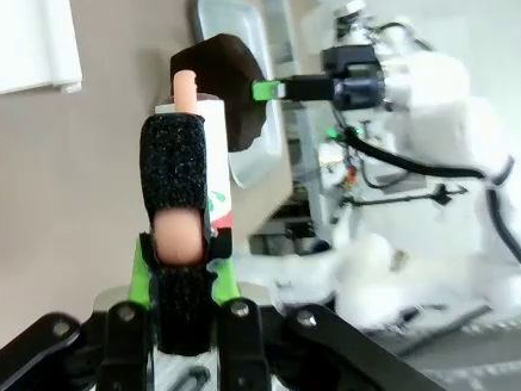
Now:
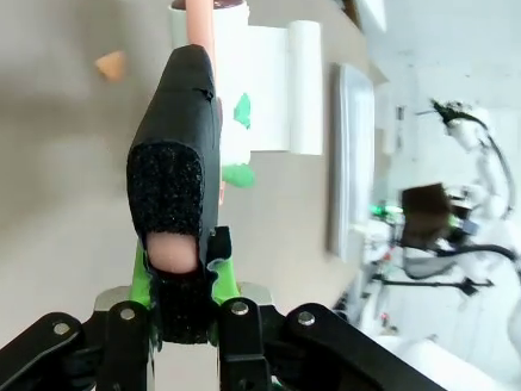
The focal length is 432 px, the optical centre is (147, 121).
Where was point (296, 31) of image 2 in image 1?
out of view
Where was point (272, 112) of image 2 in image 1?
[29, 49]
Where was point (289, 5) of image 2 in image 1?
out of view
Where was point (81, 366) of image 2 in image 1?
on the gripper
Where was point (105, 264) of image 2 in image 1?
out of view
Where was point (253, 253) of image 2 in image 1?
[84, 183]
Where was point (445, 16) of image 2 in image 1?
out of view
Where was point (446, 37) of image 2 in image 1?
out of view
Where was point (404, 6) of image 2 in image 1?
out of view
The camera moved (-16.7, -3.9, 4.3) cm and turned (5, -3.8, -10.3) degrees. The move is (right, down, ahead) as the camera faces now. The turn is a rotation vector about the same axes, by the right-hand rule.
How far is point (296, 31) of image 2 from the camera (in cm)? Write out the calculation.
In image 1: out of view, so can't triangulate
Depth ≈ 32.6 cm
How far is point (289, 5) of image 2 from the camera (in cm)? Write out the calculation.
In image 1: out of view, so can't triangulate
Depth ≈ 53.3 cm
